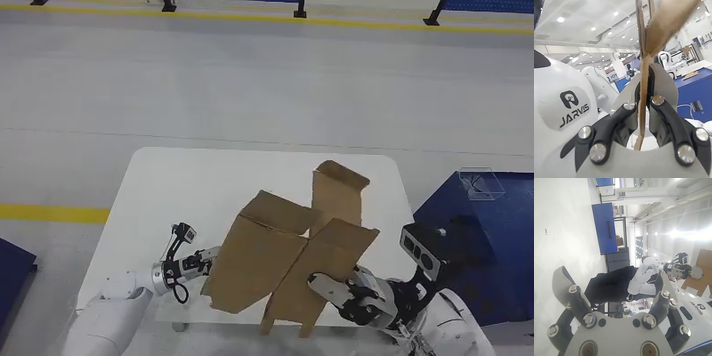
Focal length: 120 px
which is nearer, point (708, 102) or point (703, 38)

point (708, 102)

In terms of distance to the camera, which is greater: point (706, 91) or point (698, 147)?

point (706, 91)

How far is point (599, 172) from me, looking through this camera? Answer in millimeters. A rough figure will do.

60

